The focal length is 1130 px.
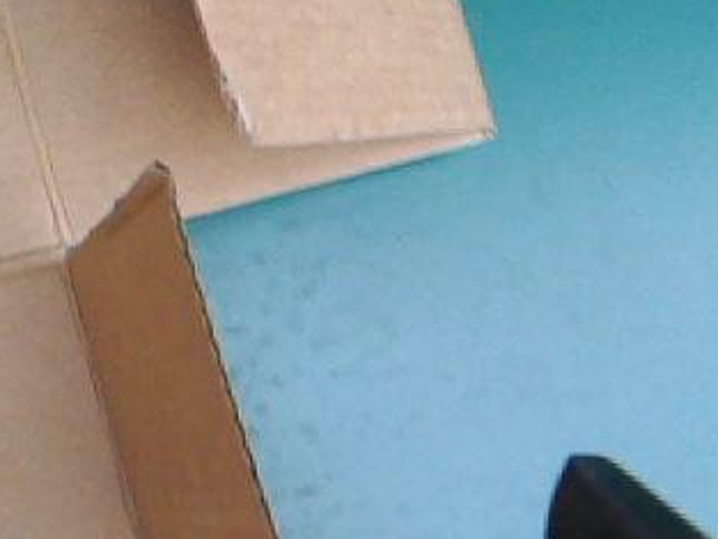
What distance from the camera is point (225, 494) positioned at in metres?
0.182

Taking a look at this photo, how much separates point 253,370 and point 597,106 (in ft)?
0.354

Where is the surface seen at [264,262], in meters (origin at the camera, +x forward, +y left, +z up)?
(0.255, 0.021, 0.002)

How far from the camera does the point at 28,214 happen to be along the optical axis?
23.9 cm

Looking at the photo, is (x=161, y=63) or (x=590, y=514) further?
(x=161, y=63)

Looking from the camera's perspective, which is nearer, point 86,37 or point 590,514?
point 590,514

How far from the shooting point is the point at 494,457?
26.9 centimetres

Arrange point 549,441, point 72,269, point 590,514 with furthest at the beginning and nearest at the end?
point 549,441 → point 72,269 → point 590,514

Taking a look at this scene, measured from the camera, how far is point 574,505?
0.377ft

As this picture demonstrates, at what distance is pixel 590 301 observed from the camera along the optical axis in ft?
0.918

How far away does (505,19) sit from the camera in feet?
0.920

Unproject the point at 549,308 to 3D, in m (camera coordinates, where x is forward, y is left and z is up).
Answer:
(0.276, -0.045, -0.009)

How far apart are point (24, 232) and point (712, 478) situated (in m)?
0.173

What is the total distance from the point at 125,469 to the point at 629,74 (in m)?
0.156

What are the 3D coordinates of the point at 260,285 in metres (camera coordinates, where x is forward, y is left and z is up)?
(0.254, 0.022, -0.004)

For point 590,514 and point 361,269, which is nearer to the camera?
point 590,514

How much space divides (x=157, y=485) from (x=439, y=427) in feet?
0.244

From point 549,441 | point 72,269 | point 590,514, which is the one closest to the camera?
point 590,514

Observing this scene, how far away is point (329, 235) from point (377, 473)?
0.055m

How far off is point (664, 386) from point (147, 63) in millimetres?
145

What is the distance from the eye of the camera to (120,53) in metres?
0.248

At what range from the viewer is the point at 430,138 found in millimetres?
271

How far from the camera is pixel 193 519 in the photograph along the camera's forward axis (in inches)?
7.92
